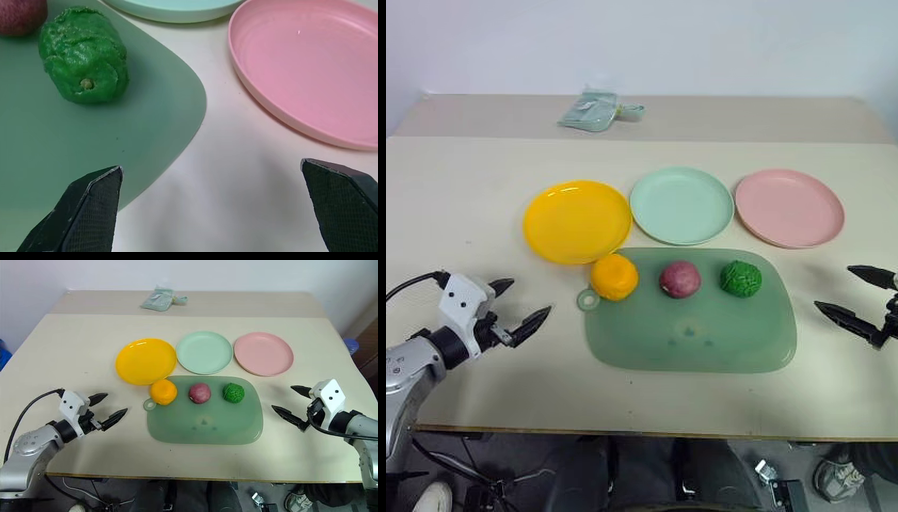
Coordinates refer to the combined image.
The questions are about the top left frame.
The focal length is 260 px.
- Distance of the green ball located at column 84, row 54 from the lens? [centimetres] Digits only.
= 15.4
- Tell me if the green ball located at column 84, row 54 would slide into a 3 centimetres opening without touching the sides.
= No
